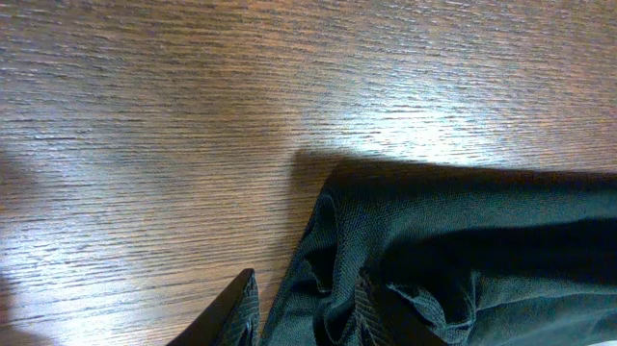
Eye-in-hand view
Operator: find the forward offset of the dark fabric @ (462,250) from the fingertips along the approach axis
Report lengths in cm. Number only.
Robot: 3.6
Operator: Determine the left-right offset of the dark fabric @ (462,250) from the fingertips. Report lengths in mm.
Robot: 67 to the right
